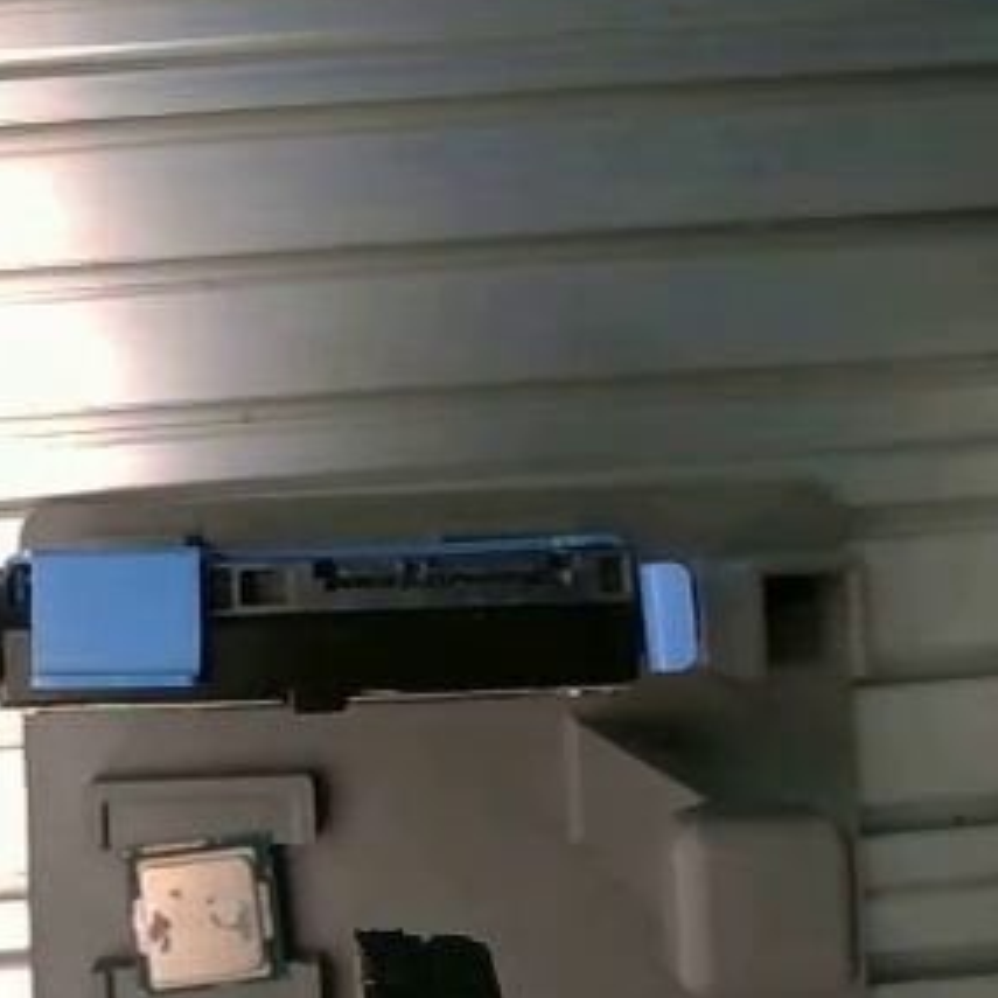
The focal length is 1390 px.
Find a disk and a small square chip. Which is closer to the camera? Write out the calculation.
Disk: pixel (369, 614), depth ≈ 21.6 cm
Small square chip: pixel (197, 905), depth ≈ 34.7 cm
Compare the depths: 21.6 < 34.7
Closer: disk
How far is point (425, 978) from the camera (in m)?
0.140
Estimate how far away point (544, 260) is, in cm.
37.6
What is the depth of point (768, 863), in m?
0.224
